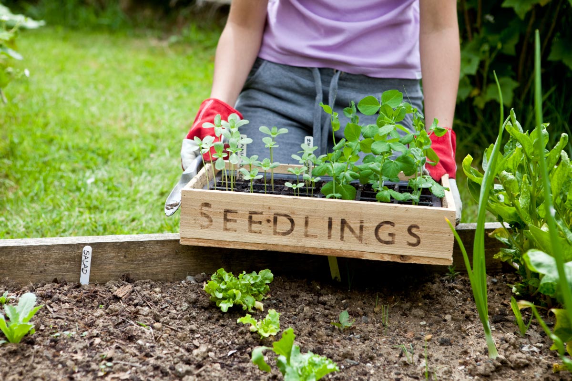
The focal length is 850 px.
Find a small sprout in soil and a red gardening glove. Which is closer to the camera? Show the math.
Small sprout in soil: pixel (238, 289), depth ~ 119.1 cm
Red gardening glove: pixel (202, 131), depth ~ 139.9 cm
Depths: 119.1 < 139.9
Closer to the camera: small sprout in soil
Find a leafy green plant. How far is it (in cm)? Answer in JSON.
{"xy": [479, 243], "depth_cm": 105.8}
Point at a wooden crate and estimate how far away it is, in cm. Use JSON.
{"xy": [315, 223], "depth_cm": 120.0}
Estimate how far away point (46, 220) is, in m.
1.612
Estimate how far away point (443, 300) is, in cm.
127.7
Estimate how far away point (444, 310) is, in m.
1.252
